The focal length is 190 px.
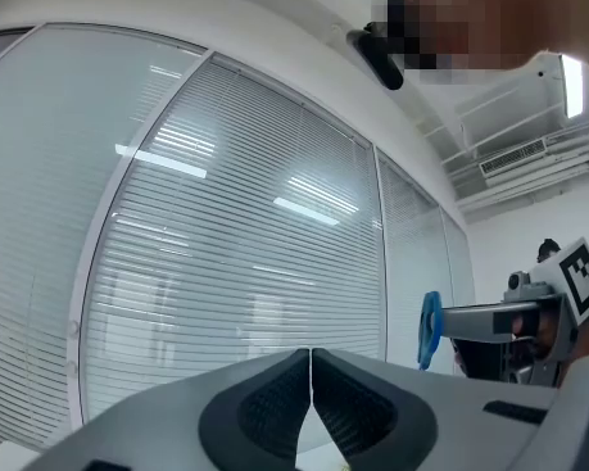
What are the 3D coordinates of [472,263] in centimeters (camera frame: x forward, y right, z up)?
(218.5, 263.9, -35.2)

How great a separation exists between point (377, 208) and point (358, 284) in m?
0.474

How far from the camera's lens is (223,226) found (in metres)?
0.579

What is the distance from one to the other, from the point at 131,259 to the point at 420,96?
299.9cm

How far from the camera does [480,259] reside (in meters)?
2.121

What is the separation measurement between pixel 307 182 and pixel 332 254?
321 millimetres

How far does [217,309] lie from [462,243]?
2897 mm

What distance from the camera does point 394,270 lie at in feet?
3.090

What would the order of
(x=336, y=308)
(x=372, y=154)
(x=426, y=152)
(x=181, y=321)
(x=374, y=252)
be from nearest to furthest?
(x=181, y=321) < (x=336, y=308) < (x=374, y=252) < (x=372, y=154) < (x=426, y=152)

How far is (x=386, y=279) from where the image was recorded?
0.873 metres

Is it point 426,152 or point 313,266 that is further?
point 426,152

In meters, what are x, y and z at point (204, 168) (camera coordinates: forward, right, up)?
(0.599, -0.291, 0.220)

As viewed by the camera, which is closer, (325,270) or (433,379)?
(433,379)

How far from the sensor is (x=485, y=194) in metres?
2.061

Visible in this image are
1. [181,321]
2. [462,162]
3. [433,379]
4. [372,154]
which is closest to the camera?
[433,379]

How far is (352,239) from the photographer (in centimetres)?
84.8

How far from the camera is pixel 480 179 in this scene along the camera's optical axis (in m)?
2.406

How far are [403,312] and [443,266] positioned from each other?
88.6cm

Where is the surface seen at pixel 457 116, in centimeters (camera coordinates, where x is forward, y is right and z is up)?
(177.0, 196.3, 156.3)

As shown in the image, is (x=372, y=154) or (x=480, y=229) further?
(x=480, y=229)

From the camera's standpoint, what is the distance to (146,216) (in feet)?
1.540

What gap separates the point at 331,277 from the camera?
72.3 cm

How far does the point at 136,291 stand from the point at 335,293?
642mm
